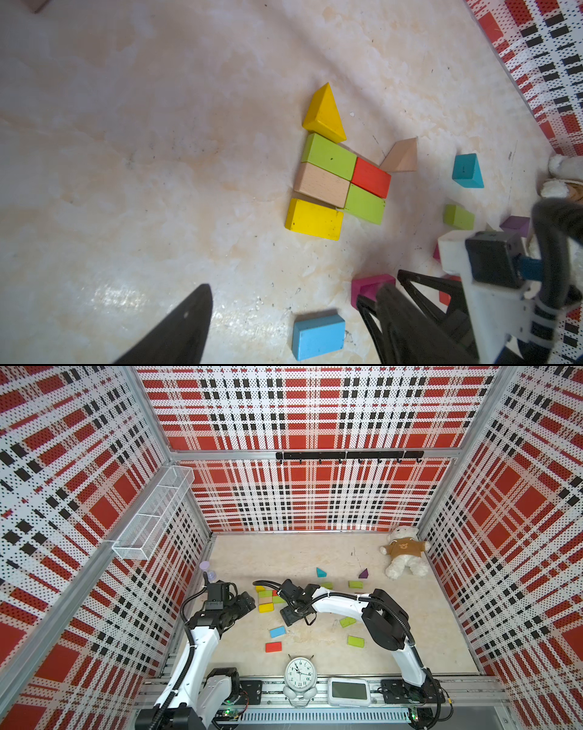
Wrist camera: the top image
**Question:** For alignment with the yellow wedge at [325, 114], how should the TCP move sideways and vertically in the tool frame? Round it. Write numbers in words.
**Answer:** Right: three centimetres, up: five centimetres.

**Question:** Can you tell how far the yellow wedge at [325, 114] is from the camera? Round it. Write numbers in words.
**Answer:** Twenty centimetres.

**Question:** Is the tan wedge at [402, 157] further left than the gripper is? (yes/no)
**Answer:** No.

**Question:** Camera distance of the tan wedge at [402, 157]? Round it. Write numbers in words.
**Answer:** Twenty-five centimetres.

